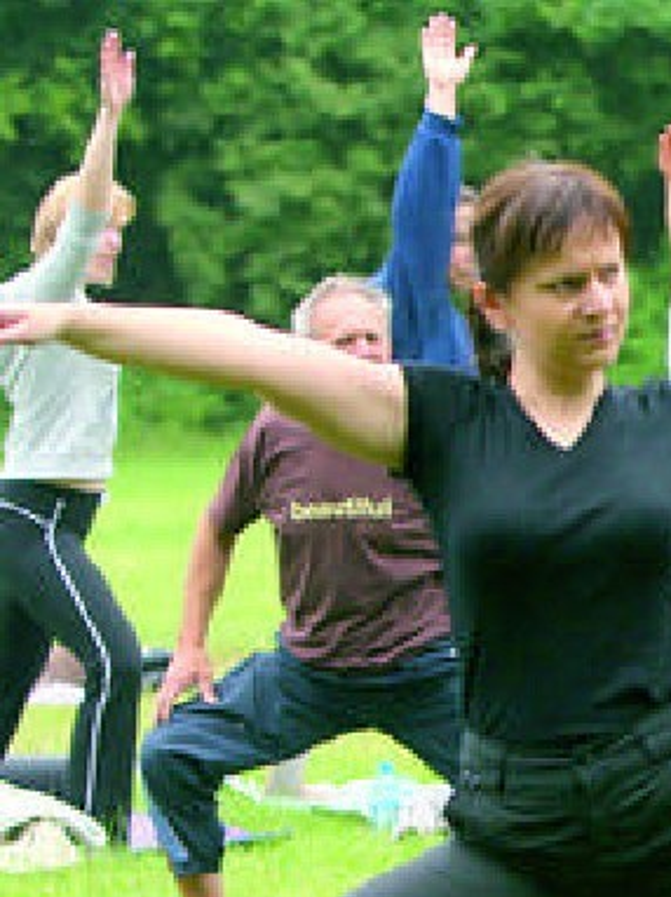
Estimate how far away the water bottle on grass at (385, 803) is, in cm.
2310.5
